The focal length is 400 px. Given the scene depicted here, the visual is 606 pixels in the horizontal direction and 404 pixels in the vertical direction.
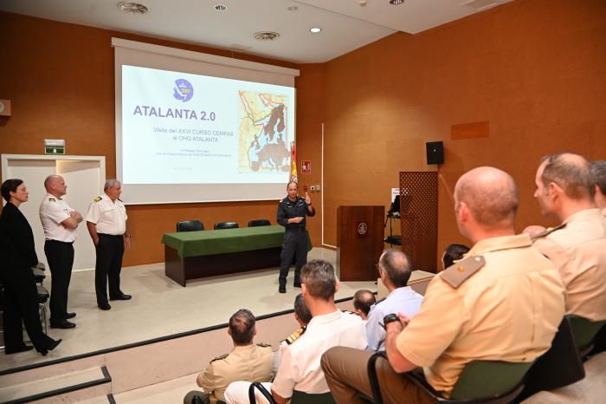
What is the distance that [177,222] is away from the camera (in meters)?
7.04

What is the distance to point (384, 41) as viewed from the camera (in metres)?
6.85

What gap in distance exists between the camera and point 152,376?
3398mm

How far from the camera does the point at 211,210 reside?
7.32 meters

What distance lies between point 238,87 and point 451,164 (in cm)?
398

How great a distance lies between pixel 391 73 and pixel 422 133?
4.06 feet

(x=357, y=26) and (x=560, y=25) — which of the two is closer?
(x=560, y=25)

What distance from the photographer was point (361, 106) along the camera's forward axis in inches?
291

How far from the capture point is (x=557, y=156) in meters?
1.93

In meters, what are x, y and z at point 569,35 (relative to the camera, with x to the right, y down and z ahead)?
(3.07, -1.92, 4.62)

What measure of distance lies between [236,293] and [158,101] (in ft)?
11.7

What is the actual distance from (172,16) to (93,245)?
370 centimetres

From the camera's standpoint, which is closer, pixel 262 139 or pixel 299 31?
pixel 299 31

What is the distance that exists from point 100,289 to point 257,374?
2.80 meters

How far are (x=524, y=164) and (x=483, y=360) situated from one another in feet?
14.8

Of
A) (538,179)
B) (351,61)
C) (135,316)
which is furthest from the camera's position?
(351,61)

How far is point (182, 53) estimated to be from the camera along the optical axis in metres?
6.72

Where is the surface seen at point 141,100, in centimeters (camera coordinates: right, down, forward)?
(-260, -164, 646)

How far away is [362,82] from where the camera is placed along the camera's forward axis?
7.35 meters

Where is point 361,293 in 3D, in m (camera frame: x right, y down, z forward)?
(0.42, 0.66, 2.88)

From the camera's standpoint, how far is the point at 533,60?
4.94 metres

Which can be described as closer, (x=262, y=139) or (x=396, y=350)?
(x=396, y=350)

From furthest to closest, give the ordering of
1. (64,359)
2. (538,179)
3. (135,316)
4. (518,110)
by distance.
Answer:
1. (518,110)
2. (135,316)
3. (64,359)
4. (538,179)
